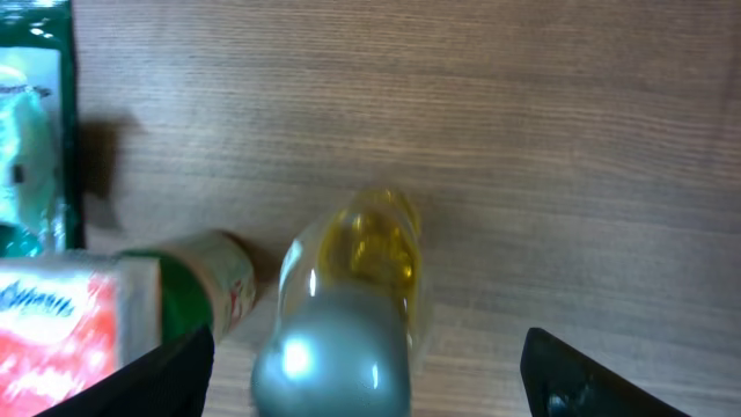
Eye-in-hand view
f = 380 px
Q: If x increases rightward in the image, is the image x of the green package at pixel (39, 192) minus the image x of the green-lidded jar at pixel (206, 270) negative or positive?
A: negative
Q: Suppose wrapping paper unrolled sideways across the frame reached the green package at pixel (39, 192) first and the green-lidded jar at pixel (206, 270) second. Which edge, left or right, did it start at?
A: left
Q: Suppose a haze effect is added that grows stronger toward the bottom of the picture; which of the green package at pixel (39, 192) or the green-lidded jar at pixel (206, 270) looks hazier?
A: the green-lidded jar
